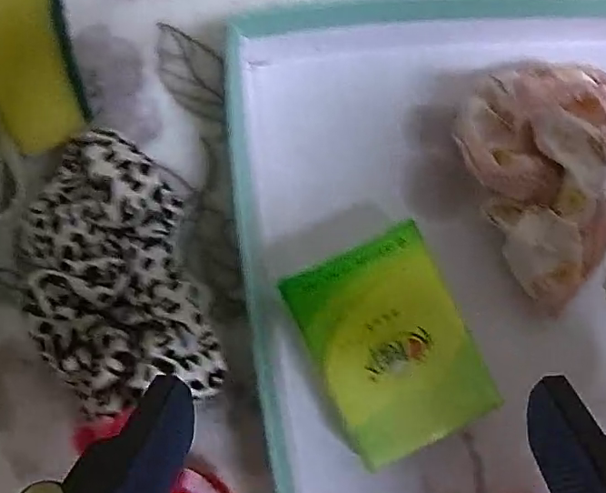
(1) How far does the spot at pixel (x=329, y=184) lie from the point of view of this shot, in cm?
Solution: Estimated at 19.3 centimeters.
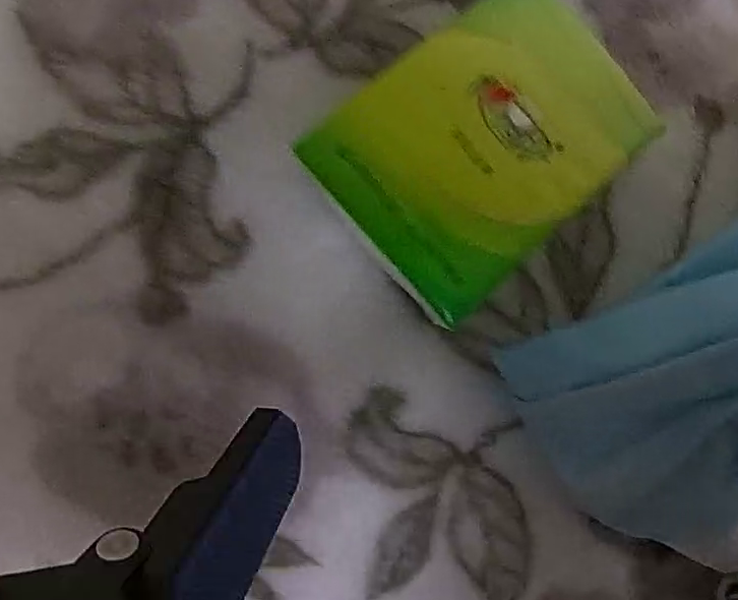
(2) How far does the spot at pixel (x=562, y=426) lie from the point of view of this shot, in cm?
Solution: Estimated at 12.1 centimeters.
